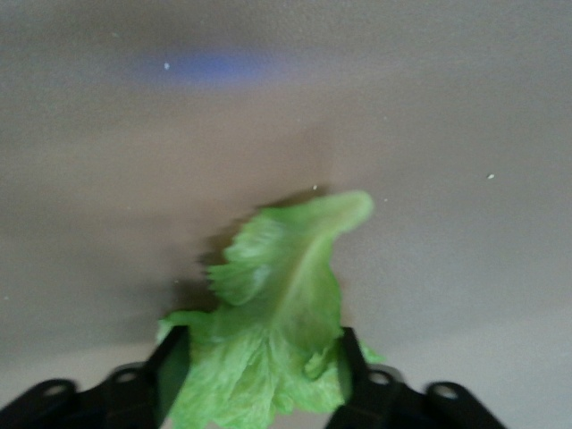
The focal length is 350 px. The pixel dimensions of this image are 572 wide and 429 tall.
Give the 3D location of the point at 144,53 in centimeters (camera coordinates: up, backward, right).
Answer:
(4.4, -9.2, -3.9)

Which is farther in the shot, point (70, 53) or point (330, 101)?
point (330, 101)

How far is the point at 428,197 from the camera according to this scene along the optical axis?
14.4 cm

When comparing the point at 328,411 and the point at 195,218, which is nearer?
the point at 195,218

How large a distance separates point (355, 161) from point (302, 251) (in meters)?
0.039

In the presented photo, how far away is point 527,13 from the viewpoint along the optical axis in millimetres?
106

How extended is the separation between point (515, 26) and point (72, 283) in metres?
0.180

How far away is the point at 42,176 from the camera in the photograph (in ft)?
0.350

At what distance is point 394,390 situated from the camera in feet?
0.349

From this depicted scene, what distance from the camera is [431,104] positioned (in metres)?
0.118

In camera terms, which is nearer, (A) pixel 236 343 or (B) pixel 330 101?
(B) pixel 330 101

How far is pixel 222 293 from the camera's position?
0.140 m

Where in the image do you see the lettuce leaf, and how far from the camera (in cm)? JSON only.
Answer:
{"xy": [278, 304], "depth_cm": 13.7}

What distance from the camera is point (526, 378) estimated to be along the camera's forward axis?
29.0cm

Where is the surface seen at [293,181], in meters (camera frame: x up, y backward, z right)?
(0.012, -0.126, 0.002)

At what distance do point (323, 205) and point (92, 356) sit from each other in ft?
0.431

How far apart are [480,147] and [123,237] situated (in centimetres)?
13.9

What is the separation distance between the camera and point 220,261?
0.142m
